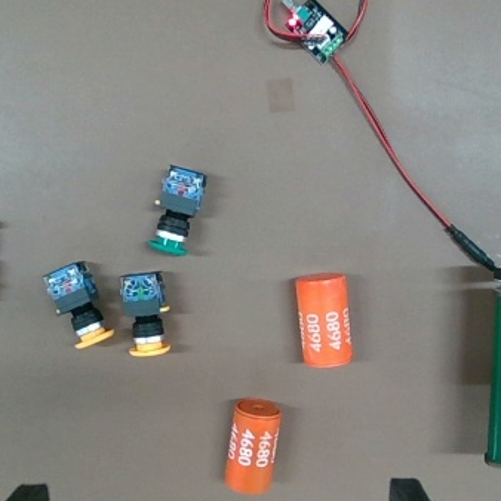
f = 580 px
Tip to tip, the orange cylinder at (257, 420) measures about 8.8 centimeters.
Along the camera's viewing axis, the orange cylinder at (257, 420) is 52.9 centimeters out.
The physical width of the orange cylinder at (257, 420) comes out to 4.3 centimeters.
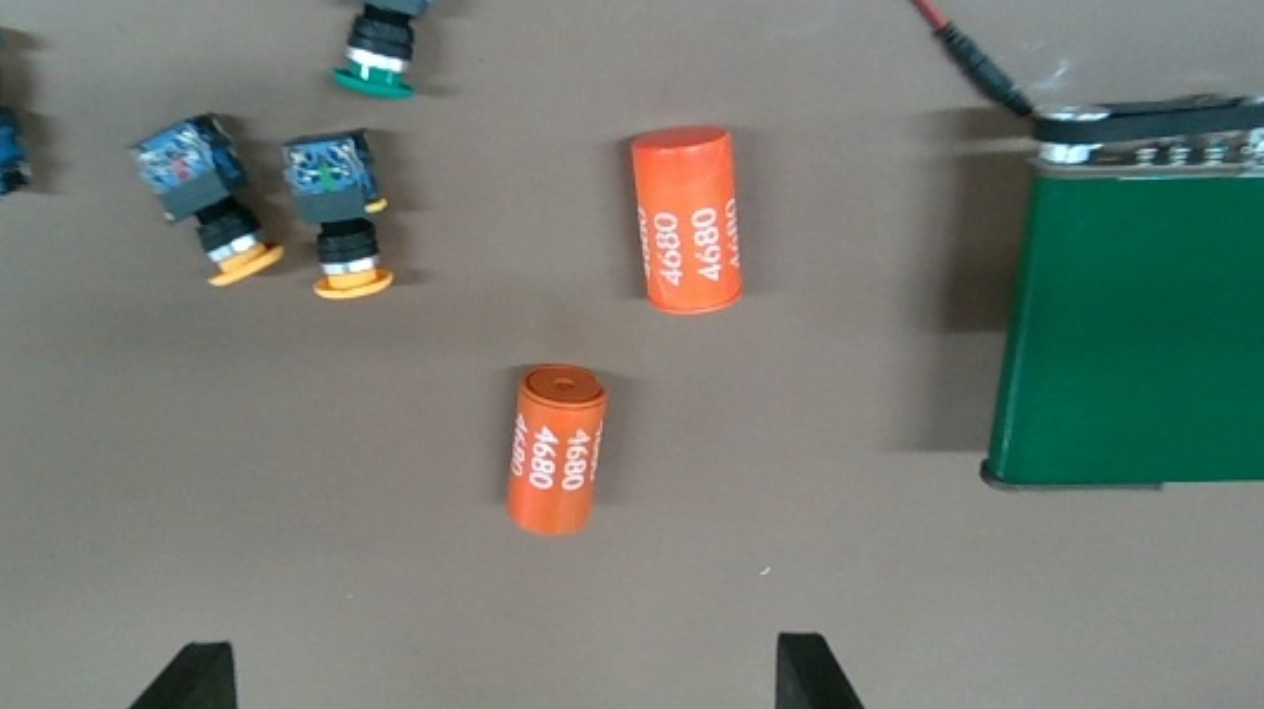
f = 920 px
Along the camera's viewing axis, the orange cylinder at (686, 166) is 40.9 centimeters out.
